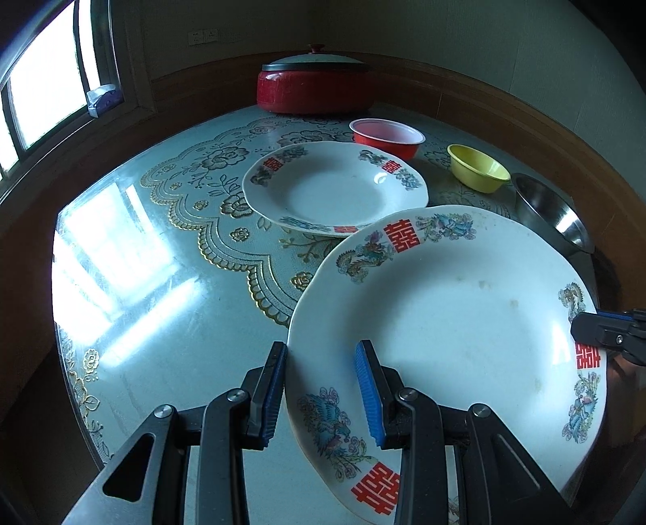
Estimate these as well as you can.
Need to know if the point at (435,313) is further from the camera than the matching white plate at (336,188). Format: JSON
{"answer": false}
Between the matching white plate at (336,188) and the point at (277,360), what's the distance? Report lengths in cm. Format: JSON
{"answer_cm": 23.4}
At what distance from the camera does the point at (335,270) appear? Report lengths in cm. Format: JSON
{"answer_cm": 14.3}
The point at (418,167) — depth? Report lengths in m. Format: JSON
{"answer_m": 0.356}
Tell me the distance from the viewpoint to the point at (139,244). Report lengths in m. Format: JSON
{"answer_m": 0.244}
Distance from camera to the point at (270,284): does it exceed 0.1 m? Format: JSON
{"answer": true}
